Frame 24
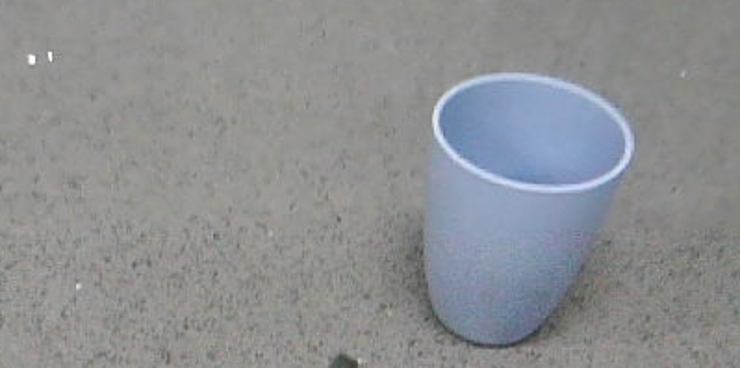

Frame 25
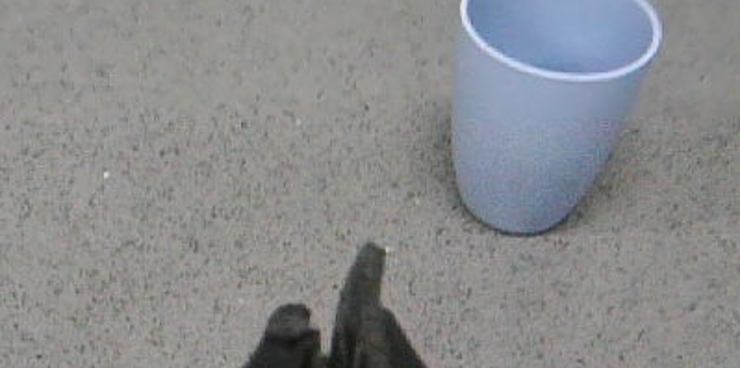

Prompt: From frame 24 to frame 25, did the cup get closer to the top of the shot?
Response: yes

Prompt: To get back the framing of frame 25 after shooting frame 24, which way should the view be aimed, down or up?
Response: down

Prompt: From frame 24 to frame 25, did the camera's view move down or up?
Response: down

